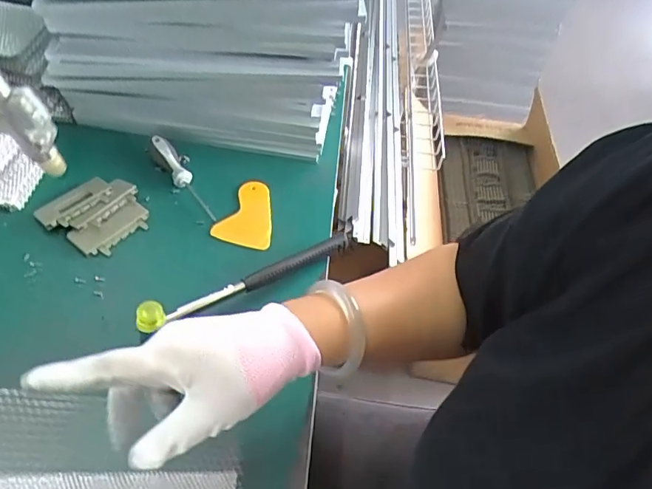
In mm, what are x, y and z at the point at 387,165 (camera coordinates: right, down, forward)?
(154, -196, 1299)

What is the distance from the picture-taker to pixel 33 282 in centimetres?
55.9

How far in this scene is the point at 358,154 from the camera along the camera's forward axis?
104.1 centimetres

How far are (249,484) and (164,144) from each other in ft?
1.386

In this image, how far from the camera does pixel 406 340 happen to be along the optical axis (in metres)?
0.428

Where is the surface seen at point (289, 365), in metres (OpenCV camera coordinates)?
(-0.025, 0.082, 0.354)

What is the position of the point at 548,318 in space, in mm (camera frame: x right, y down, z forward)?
(118, 39, 277)

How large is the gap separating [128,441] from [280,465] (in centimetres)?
15.1

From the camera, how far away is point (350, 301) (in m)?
0.400

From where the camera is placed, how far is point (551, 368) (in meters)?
0.265

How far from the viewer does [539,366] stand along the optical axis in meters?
0.273

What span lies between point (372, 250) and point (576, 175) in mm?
570

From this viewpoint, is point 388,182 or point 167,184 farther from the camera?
point 388,182

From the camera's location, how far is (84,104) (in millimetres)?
682

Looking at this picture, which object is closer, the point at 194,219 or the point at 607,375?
the point at 607,375

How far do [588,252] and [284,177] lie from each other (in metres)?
0.553

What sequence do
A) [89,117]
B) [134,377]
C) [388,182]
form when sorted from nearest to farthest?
[134,377] < [89,117] < [388,182]

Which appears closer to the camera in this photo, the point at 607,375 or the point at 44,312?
the point at 607,375

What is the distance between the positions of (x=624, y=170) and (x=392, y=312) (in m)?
0.207

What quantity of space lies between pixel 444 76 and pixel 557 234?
1.300 meters

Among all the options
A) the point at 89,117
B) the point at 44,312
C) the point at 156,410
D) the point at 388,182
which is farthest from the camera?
the point at 388,182

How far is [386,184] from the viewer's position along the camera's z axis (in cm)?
137.0

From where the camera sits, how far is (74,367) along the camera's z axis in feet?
1.036
